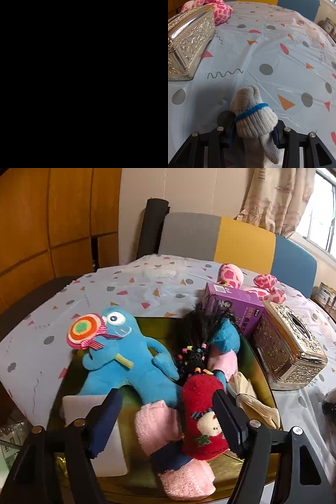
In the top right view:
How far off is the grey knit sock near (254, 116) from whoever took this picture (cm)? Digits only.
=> 7.6
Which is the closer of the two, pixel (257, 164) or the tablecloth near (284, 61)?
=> pixel (257, 164)
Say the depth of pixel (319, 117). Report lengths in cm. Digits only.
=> 12.3
